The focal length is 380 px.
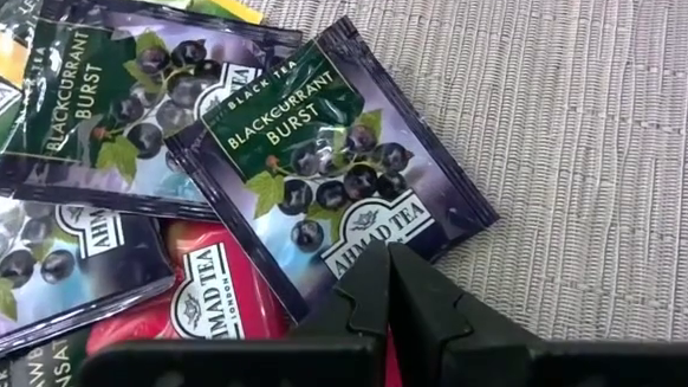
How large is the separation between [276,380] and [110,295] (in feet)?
0.30

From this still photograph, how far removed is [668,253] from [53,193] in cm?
17.7

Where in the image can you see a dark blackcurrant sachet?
(330, 182)

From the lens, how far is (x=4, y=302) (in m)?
0.11

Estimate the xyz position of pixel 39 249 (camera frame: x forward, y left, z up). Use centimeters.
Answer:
(11.0, 8.6, -1.6)

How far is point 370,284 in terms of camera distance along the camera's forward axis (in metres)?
0.08

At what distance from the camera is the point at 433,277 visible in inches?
3.20

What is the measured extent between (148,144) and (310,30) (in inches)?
2.43

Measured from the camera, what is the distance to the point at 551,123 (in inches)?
4.49

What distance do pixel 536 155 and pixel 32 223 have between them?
5.81 inches

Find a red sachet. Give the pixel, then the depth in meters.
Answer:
(213, 300), 0.107 meters

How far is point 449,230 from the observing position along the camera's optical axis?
10.8 cm

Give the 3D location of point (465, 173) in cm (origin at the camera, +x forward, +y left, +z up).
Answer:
(11.2, -3.6, 0.6)

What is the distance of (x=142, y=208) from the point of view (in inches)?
4.37

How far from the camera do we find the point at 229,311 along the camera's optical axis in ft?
0.35

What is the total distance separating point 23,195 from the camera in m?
0.11
